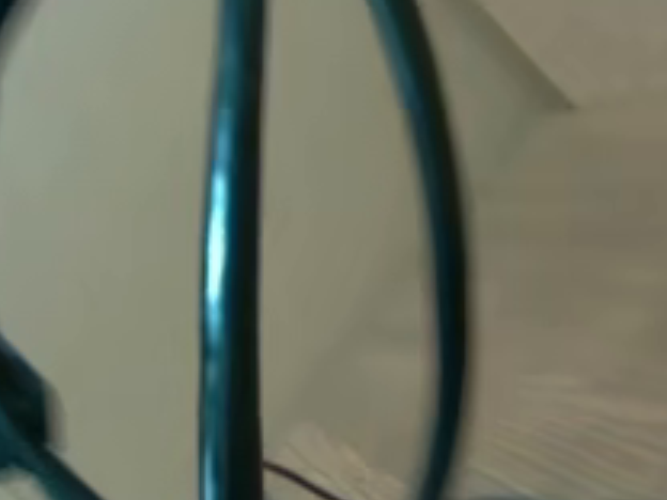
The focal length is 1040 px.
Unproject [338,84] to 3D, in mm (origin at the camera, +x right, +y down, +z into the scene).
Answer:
(2, -153, 1009)

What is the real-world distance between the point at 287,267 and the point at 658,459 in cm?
50.7

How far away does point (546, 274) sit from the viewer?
802 millimetres

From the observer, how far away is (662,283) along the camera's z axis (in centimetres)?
67.2

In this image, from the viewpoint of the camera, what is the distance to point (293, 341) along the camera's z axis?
1.00 m

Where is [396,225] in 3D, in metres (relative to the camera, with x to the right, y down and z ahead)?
(0.058, -0.021, 1.028)

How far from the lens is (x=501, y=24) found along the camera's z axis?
99.5cm

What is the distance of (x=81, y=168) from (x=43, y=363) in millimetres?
181

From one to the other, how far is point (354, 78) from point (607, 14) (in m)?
0.25

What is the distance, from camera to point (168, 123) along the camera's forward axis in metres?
0.96

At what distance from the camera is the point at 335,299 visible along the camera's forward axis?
3.325 feet

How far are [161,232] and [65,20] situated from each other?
0.20 metres

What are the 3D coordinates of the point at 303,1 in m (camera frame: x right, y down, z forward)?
(-0.031, -0.227, 0.997)

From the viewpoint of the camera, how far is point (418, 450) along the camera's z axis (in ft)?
2.49

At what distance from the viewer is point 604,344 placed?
0.67m

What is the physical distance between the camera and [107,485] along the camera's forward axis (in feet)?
3.12

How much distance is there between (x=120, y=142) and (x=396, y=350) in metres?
0.31
